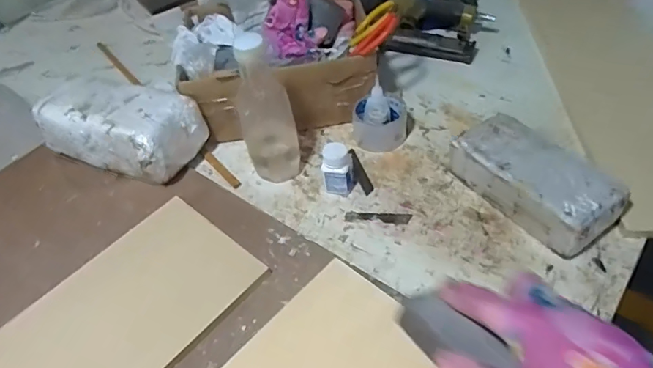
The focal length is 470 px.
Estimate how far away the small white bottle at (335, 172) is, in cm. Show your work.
Endpoints: (334, 142), (338, 195)
True size ≈ 7.6 cm
Size in the image = √((338 − 334)² + (195 − 142)²) = 53 px
Distance = focal length × true size ÷ size in the image = 470 × 7.6 ÷ 53 = 67.4 cm
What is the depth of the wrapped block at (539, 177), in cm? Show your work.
Endpoints: (461, 133), (606, 229)
True size ≈ 23.0 cm
Size in the image = √((606 − 461)² + (229 − 133)²) = 174 px
Distance = focal length × true size ÷ size in the image = 470 × 23.0 ÷ 174 = 62.1 cm
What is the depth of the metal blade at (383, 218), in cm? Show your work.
Endpoints: (344, 216), (410, 219)
True size ≈ 9.2 cm
Size in the image = √((410 − 344)² + (219 − 216)²) = 66 px
Distance = focal length × true size ÷ size in the image = 470 × 9.2 ÷ 66 = 65.5 cm
